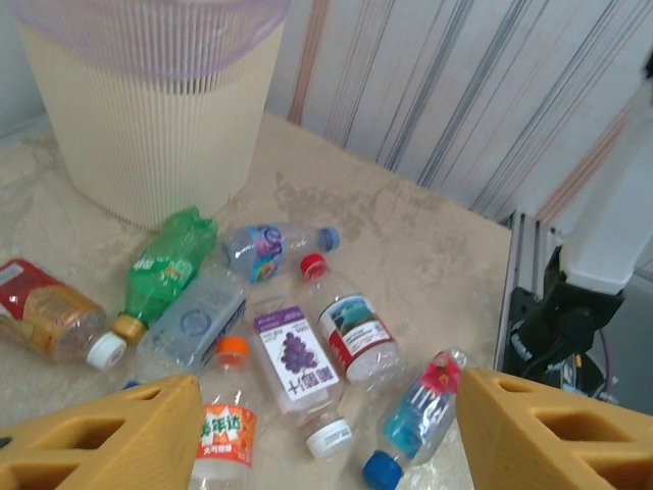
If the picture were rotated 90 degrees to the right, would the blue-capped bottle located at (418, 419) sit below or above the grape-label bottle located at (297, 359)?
below
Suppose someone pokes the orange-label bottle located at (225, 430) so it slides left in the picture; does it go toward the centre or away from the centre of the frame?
away from the centre
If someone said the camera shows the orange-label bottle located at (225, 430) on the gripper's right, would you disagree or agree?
disagree
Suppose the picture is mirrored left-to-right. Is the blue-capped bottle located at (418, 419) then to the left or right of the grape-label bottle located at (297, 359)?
left
